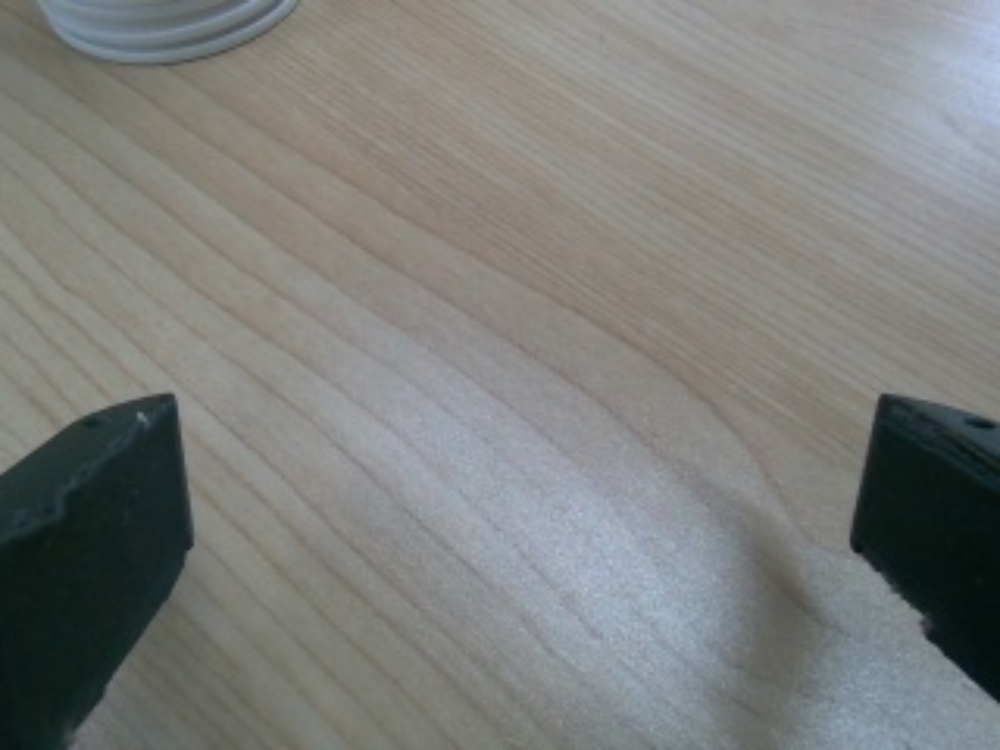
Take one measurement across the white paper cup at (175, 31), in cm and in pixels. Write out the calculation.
Real size ~ 5.1 cm
Edge pixels: (57, 31), (260, 31)
Apparent size = 260 - 57 = 203 px
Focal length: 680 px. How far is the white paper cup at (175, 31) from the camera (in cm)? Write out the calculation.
Distance from the camera = focal length * real size / apparent size = 680 * 5.1 / 203 = 17.1 cm
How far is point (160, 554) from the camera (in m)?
0.08
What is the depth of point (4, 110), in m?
0.17
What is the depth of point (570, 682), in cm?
10.0
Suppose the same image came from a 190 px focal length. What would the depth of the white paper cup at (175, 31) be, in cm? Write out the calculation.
Distance from the camera = focal length * real size / apparent size = 190 * 5.1 / 203 = 4.8 cm
